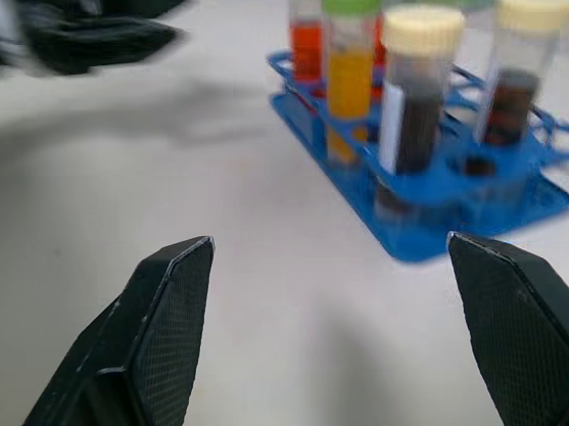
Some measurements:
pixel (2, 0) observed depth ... 25.7 cm
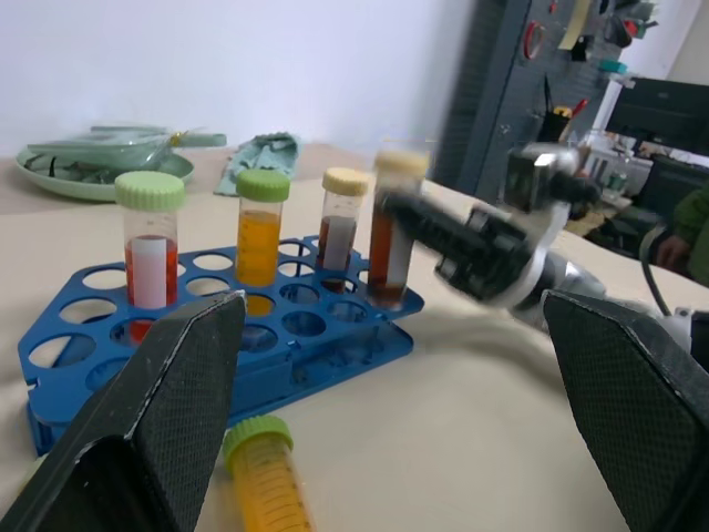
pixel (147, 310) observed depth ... 25.3 cm
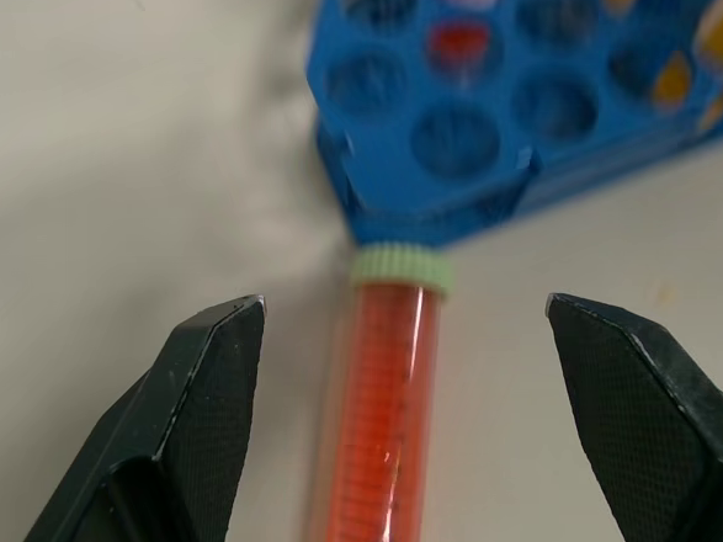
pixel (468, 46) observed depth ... 16.8 cm
